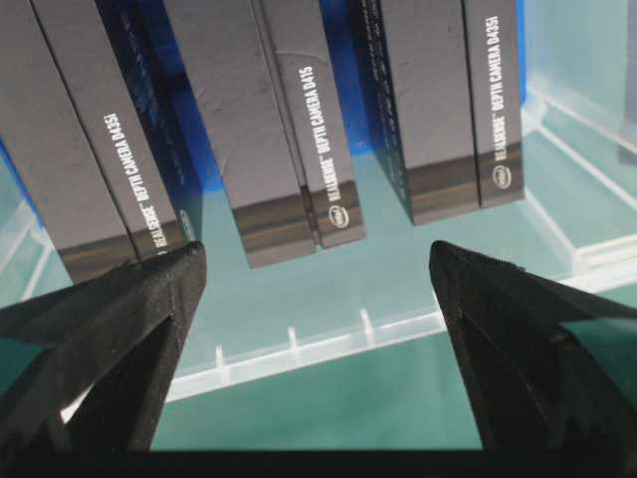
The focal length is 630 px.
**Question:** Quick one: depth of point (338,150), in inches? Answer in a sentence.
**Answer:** Relative to the camera, point (338,150) sits at a depth of 10.4 in.

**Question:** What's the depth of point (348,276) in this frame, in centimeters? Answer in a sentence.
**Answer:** The camera is separated from point (348,276) by 29.0 cm.

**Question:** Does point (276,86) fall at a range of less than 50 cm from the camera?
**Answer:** yes

